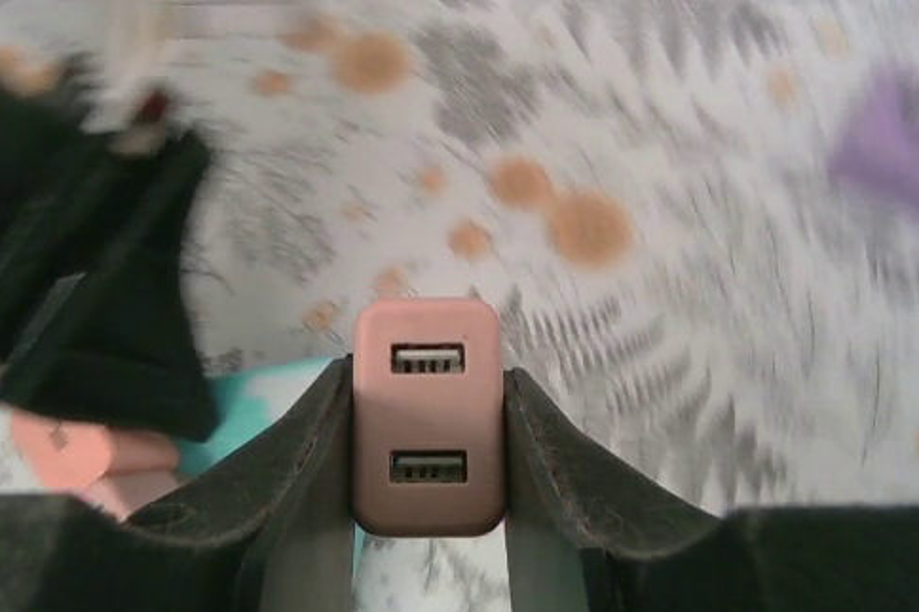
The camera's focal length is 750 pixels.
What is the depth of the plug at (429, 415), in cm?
11.8
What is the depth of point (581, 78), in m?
0.388
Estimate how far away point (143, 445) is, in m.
0.259
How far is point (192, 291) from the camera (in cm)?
35.1
